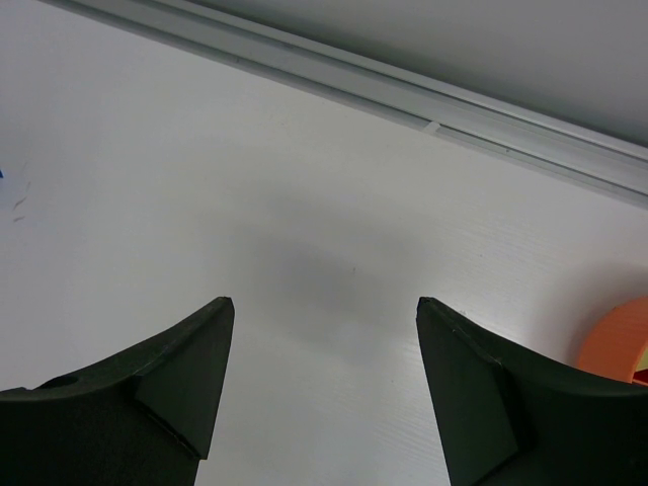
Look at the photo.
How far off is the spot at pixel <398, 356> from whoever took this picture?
~353 millimeters.
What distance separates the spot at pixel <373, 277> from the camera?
~363 millimeters.
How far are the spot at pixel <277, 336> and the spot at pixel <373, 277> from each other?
~103 millimeters.
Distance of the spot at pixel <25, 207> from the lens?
~419 millimeters.
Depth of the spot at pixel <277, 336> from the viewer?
~369 millimeters.
